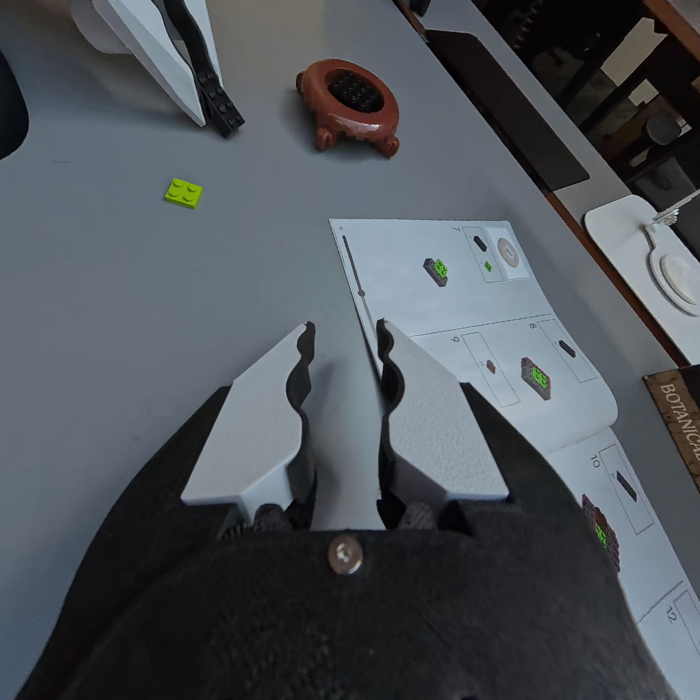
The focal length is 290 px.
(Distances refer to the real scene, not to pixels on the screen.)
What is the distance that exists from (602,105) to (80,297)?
2071 millimetres

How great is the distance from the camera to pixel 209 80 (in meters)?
0.188

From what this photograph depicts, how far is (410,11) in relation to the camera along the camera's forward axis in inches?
14.27

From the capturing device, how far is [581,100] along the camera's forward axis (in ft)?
8.375

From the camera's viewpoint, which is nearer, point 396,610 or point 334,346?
point 396,610

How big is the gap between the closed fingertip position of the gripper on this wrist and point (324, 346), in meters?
0.027

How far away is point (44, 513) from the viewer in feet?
0.370

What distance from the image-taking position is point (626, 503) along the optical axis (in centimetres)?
20.3

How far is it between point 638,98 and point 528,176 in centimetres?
446.6

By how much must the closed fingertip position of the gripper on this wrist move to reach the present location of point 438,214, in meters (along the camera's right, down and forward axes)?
(0.076, -0.101, 0.094)

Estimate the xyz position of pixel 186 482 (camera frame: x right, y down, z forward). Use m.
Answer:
(-0.037, 0.030, 0.066)

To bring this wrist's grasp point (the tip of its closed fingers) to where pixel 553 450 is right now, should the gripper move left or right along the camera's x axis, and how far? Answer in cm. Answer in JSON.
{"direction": "right", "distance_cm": 13.9}

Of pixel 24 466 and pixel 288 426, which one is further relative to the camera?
pixel 24 466

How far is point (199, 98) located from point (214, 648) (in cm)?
26.3

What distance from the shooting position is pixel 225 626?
4.2 centimetres

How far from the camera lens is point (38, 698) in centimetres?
3.9

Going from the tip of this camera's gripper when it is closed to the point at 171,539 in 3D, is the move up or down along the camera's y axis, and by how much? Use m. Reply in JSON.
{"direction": "down", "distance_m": 0.049}

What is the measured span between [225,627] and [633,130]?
2.840 meters

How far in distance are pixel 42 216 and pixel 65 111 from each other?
7.8 cm

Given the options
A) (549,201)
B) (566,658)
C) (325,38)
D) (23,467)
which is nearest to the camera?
(566,658)

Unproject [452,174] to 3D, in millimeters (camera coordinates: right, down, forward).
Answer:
(95, -163, 273)

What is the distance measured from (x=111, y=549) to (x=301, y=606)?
0.126 feet

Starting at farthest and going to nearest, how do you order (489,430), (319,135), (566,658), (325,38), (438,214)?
(325,38) > (438,214) > (319,135) > (489,430) > (566,658)

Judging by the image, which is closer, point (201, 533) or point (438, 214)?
point (201, 533)

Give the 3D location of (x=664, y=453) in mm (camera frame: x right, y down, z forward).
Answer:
(249, 82, 232)

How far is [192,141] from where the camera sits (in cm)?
19.4

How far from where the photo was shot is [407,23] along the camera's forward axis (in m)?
0.348
